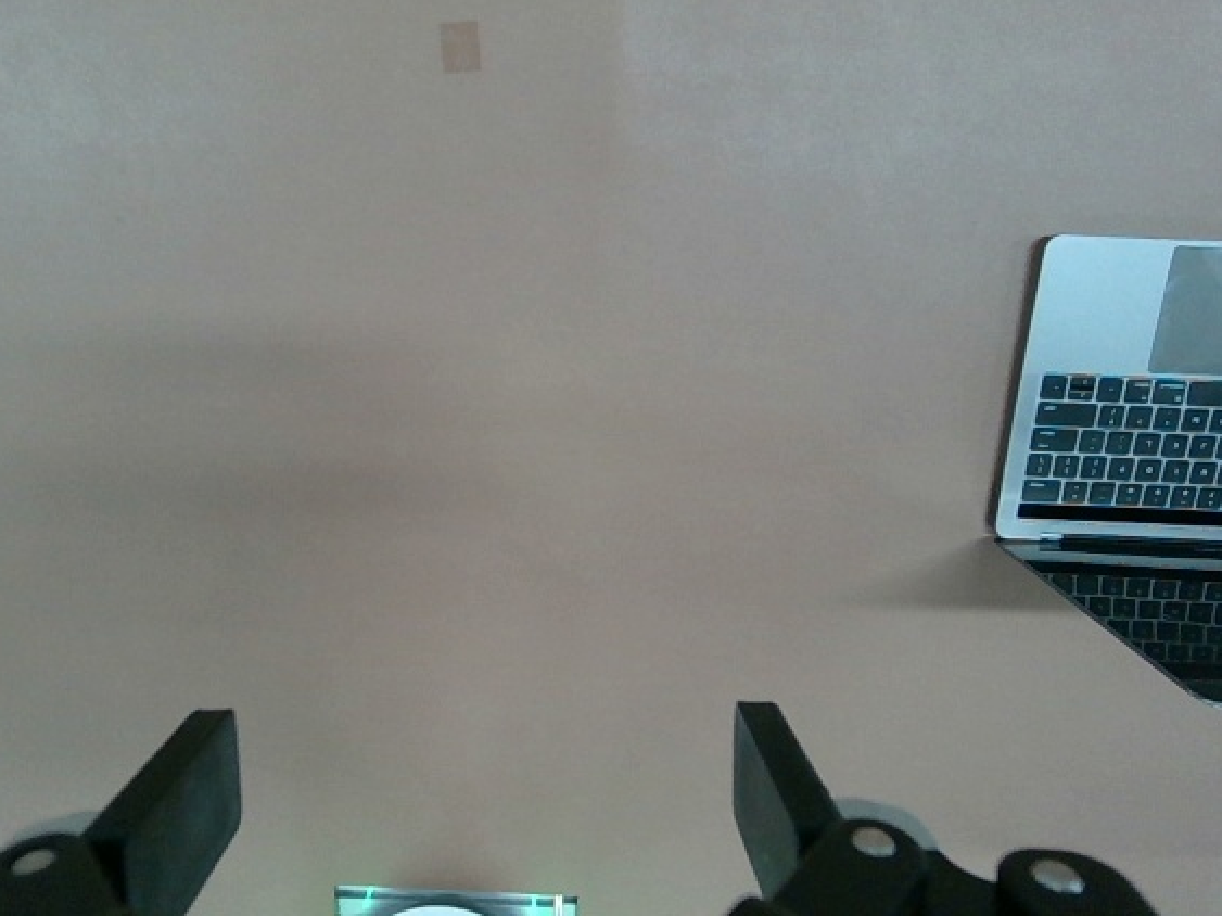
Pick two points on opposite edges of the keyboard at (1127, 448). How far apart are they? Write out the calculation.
Actual size ≈ 10.2 cm
Edges: (1125, 519), (1131, 375)
Size in pixels = √((1131 - 1125)² + (519 - 375)²) = 144 px
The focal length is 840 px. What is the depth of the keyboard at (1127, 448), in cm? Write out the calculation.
Distance from the camera = focal length · actual size / size in pixels = 840 · 10.2 / 144 = 59.5 cm
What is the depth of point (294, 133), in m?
0.54
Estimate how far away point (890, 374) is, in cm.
56.9
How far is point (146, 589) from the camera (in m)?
0.62
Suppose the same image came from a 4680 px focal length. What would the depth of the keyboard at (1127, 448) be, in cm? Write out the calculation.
Distance from the camera = focal length · actual size / size in pixels = 4680 · 10.2 / 144 = 331.5 cm
